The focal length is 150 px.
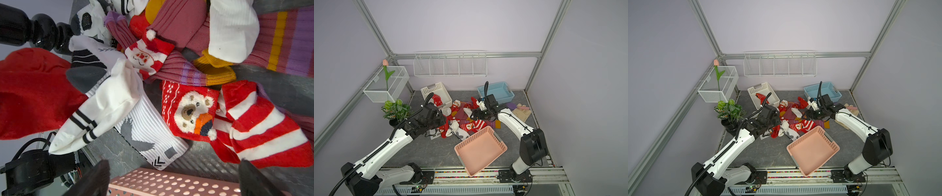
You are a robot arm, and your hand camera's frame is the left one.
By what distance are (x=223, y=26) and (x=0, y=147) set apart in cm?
89.1

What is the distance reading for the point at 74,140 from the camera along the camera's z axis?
0.676 ft

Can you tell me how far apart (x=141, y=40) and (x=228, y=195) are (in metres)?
0.266

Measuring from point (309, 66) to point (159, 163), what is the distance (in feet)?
0.846

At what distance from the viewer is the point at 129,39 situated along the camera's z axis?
29.0cm

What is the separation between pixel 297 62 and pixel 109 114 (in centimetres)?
24.2

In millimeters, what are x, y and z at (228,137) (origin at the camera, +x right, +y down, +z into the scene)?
(99, 50, 200)

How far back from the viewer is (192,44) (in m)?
0.242

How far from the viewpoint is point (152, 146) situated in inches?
10.37

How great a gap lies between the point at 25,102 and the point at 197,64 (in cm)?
23.6

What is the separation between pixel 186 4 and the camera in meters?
0.213

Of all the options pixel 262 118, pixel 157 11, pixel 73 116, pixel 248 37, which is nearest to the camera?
pixel 262 118

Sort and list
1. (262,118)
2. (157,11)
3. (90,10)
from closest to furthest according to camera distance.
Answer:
1. (262,118)
2. (157,11)
3. (90,10)

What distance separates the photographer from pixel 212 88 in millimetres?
219

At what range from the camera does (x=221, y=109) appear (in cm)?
20.7

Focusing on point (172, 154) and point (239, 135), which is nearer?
point (239, 135)

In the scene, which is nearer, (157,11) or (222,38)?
(222,38)

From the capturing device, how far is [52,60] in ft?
0.766

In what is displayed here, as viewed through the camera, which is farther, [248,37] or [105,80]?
[105,80]

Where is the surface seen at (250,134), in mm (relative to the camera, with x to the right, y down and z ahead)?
(109, 39, 164)

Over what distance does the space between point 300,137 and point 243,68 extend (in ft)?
0.331

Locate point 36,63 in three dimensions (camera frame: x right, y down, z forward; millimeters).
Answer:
(-166, -46, 223)

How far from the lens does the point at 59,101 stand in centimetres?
21.8
